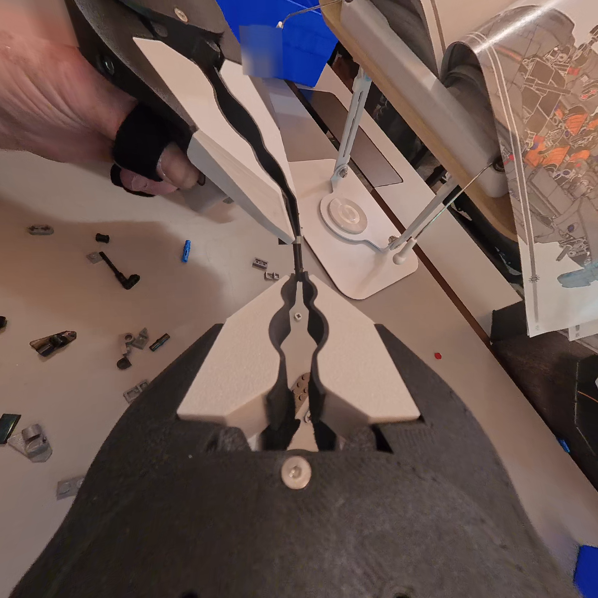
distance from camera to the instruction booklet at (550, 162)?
15.1 cm.

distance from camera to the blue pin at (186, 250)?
24.3 cm.

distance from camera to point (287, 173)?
13.9 cm.

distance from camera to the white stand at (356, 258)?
33.2 cm.

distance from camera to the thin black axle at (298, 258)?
14.3 cm.

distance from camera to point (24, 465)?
15.0 cm.

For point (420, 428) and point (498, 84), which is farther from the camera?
Point (498, 84).

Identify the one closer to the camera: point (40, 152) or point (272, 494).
Point (272, 494).

